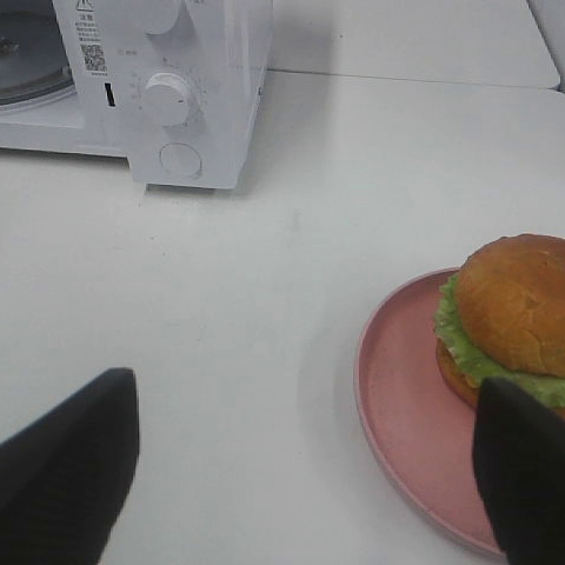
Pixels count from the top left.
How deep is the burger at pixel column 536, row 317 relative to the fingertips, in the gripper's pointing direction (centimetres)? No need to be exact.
about 19 centimetres
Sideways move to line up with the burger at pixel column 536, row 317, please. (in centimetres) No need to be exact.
right by 13 centimetres
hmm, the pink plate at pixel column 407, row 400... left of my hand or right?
right
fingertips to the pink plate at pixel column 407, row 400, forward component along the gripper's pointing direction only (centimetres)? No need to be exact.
about 23 centimetres
